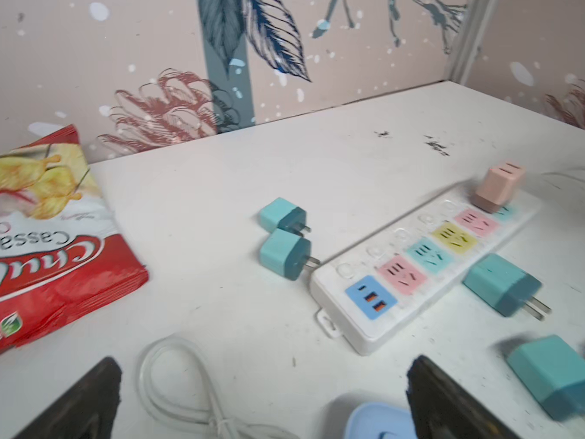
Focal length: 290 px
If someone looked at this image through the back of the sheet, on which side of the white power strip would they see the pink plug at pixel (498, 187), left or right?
left
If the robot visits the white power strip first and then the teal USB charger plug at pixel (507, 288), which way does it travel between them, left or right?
right
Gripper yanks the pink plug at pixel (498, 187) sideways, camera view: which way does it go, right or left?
left
